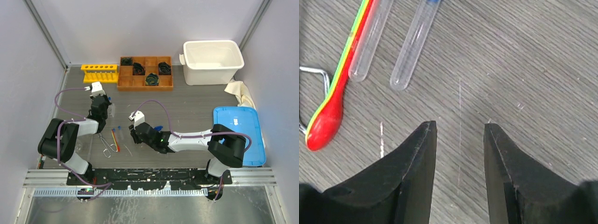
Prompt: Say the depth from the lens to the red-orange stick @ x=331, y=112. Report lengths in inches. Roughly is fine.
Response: approximately 9 inches

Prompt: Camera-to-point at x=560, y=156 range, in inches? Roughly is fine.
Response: approximately 8 inches

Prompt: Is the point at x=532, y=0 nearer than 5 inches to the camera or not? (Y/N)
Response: N

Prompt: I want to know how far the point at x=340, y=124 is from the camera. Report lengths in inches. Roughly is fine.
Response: approximately 9 inches

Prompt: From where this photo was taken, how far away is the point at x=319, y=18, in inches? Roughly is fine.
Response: approximately 10 inches

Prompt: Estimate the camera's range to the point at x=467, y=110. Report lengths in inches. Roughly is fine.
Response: approximately 9 inches

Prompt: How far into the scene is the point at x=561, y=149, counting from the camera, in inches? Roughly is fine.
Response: approximately 8 inches

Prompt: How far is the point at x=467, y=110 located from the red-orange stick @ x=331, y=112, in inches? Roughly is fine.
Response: approximately 4 inches

